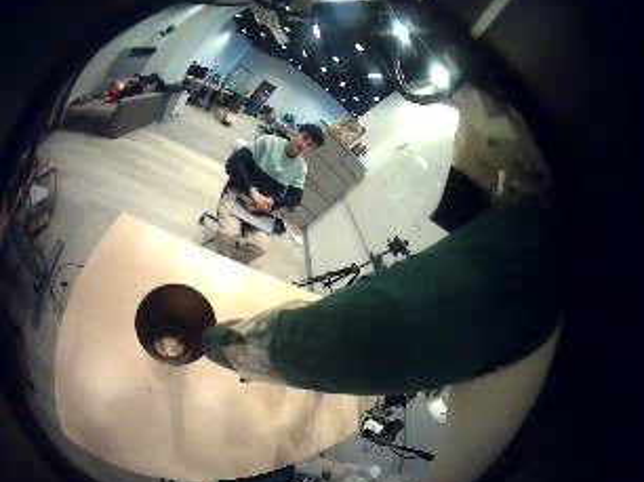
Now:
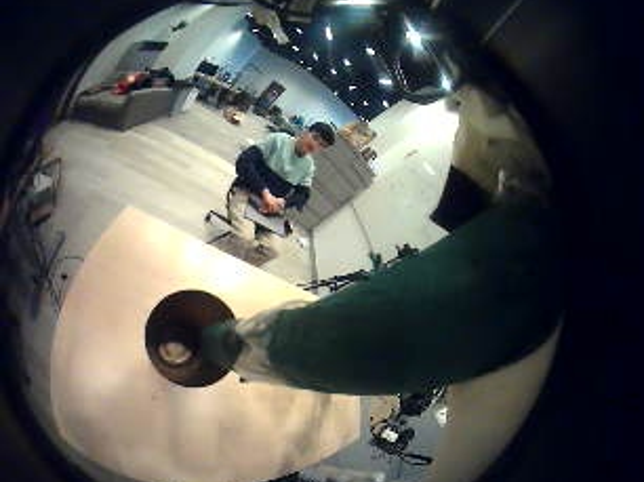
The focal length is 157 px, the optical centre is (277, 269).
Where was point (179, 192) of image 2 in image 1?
[173, 196]
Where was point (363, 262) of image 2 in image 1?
[355, 256]
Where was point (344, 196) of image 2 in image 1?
[336, 193]
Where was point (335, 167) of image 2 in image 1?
[327, 164]
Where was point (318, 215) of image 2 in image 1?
[312, 213]
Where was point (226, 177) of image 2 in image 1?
[219, 180]
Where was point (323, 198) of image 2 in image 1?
[315, 196]
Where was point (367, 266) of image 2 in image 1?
[359, 260]
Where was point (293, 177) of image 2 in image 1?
[285, 178]
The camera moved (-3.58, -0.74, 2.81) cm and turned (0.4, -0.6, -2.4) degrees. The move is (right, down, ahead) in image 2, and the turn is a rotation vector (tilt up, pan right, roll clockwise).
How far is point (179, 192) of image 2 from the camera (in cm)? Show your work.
In image 1: (173, 196)
Lens distortion: too large to triangulate
Depth by eye: about 128.4 cm
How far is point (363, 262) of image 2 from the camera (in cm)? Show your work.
In image 1: (355, 256)
Lens distortion: small
Corrected for the turn = (355, 256) rotated by (-0.4, 0.6, 2.4) degrees = (357, 260)
Parallax in x = 357 - 363 = -6 px, too small to triangulate
Depth by eye: about 150.5 cm
